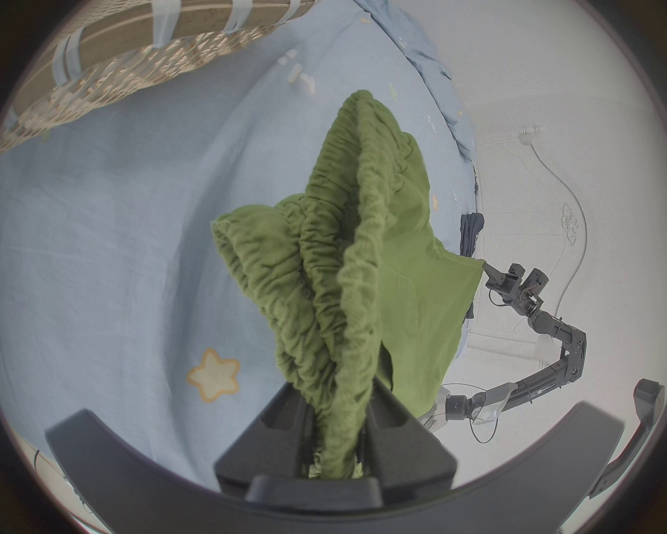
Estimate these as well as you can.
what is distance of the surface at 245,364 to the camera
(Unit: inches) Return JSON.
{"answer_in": 4.1}
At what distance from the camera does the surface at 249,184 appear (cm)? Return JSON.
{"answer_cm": 10.1}
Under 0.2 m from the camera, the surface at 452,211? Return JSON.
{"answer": false}
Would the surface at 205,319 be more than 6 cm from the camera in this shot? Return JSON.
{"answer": true}
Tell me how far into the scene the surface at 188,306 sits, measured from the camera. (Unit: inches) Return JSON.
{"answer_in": 3.2}
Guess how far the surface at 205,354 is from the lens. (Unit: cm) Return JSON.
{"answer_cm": 8.7}
